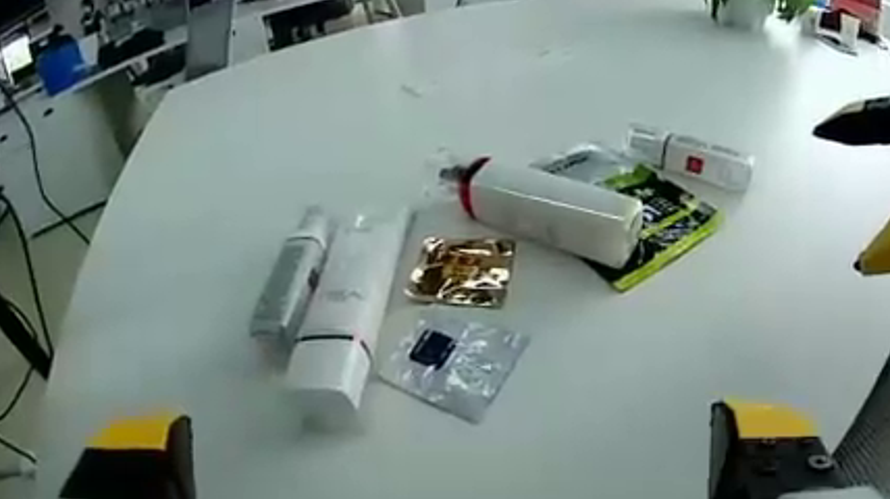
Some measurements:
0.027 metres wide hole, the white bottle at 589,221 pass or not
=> No.
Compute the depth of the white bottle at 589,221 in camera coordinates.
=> 270 millimetres.
